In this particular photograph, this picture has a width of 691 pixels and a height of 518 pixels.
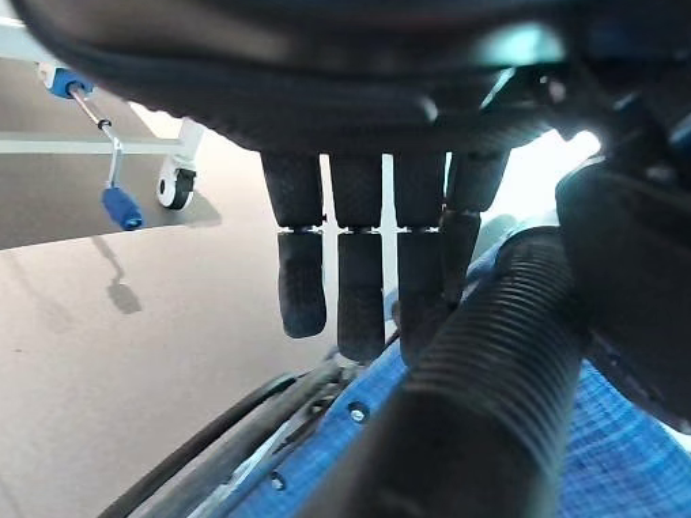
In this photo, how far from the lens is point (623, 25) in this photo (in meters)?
0.049

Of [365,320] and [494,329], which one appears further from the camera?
[365,320]

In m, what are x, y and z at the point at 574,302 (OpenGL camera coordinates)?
(0.050, -0.009, -0.084)

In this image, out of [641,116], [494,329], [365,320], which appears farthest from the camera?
[365,320]

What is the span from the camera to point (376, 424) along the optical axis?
2.77 inches

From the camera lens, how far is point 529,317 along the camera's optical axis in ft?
0.271

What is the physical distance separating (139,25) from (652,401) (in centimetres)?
9.9

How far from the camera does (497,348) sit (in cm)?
7.6

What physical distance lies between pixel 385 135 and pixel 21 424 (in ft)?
2.453

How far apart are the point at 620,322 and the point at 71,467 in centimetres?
74.4

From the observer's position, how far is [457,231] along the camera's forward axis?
13.0cm

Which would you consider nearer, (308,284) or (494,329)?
(494,329)

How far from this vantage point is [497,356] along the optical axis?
74 millimetres

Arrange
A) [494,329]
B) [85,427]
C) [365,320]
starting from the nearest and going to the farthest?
1. [494,329]
2. [365,320]
3. [85,427]

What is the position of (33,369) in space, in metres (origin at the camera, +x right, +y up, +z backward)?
(-0.465, -0.168, -0.679)

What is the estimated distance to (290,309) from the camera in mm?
146

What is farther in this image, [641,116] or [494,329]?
[494,329]

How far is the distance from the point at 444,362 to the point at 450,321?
0.058ft

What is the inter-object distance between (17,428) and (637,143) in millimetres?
783

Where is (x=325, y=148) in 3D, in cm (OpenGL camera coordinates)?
(-0.4, 2.5, -9.7)

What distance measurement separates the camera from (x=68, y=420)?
64.9cm

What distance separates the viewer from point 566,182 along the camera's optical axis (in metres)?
0.063
